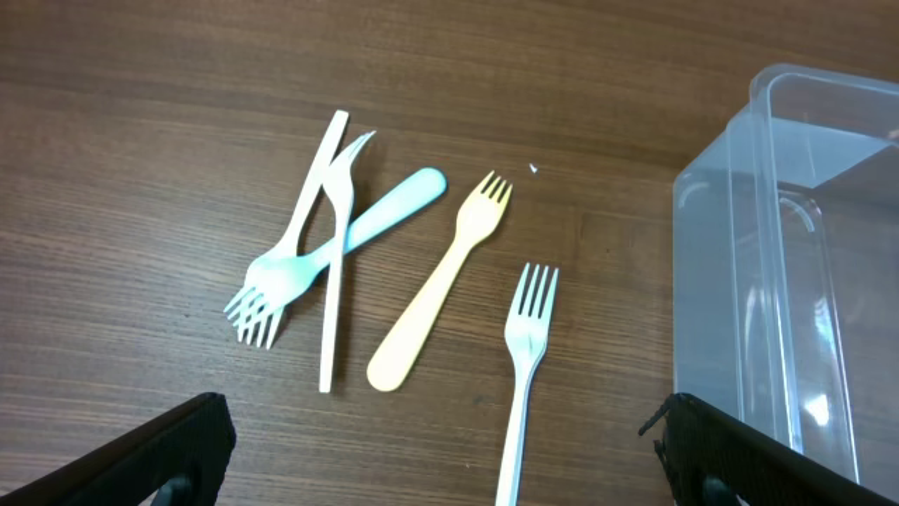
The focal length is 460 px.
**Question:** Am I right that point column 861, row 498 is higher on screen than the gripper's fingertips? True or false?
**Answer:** False.

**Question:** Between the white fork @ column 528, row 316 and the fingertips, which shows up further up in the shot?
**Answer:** The white fork @ column 528, row 316 is further up in the shot.

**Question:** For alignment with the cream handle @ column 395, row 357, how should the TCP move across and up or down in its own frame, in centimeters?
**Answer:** Move the gripper 3.2 centimeters left and 9.9 centimeters down.

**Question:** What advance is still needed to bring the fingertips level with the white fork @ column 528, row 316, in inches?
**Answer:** Roughly 6.5 inches ahead of the tips.

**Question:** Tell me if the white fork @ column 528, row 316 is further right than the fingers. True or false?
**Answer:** True

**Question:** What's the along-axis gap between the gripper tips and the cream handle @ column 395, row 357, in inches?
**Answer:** 5.6 inches more.

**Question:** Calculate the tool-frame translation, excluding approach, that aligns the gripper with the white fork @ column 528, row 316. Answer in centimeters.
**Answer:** The in-plane displacement from the gripper axis to the white fork @ column 528, row 316 amounts to 4.9 centimeters right and 8.7 centimeters down.

